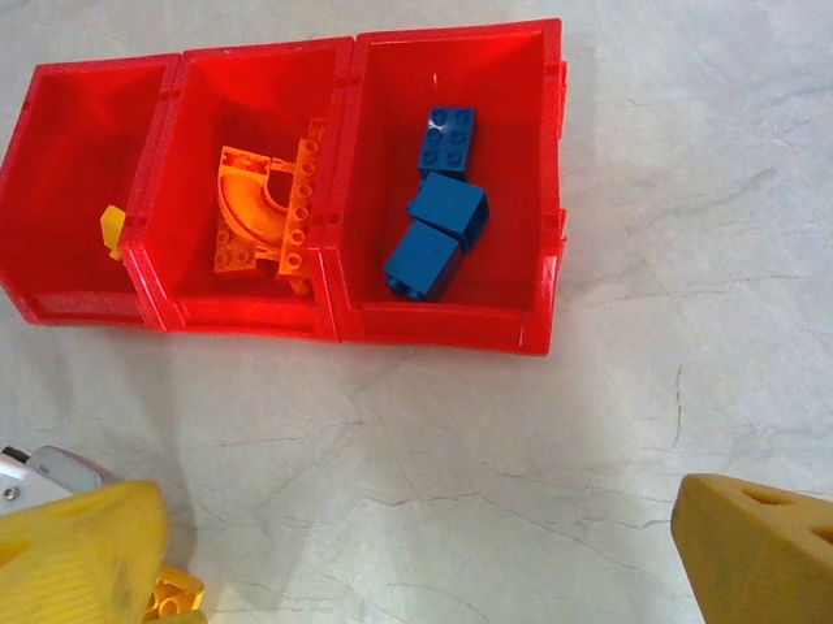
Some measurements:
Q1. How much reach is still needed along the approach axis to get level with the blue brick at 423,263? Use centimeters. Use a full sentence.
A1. In the gripper's forward direction, the gap from the tips to the blue brick at 423,263 measures 21.8 cm.

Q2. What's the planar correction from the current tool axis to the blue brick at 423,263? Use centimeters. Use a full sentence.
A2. The in-plane displacement from the gripper axis to the blue brick at 423,263 amounts to 0.5 cm right and 3.5 cm down.

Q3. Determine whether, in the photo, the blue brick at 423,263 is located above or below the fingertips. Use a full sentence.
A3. The blue brick at 423,263 appears above the fingertips in the photo.

